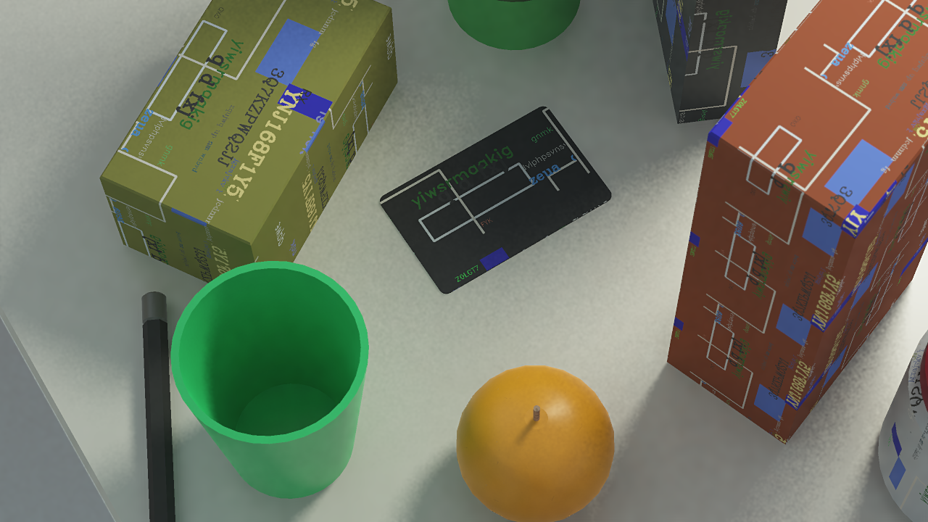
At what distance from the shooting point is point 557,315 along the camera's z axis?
90.8 cm

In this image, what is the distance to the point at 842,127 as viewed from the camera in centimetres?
71.9

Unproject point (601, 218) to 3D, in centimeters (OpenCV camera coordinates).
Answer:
(5.8, -1.8, 92.7)

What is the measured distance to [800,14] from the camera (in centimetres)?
96.9

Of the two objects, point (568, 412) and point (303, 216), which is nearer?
point (568, 412)

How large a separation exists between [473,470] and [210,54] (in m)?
0.20

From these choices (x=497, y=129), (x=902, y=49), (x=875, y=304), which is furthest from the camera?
(x=497, y=129)

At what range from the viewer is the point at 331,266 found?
3.016 feet

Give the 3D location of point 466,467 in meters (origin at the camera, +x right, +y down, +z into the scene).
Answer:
(0.001, 0.080, 0.840)

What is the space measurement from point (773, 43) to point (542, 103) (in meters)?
0.11

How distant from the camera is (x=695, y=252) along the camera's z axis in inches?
31.41

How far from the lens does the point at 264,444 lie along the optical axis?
0.79 m

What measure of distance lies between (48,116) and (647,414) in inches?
11.52

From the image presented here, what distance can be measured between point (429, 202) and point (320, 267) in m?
0.06

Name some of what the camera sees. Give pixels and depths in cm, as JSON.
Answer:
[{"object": "cup", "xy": [275, 373], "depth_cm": 88.4}, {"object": "card", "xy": [494, 199], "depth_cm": 93.1}]

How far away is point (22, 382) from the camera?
1.66m

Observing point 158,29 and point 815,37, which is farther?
point 158,29

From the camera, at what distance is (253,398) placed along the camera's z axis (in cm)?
89.0
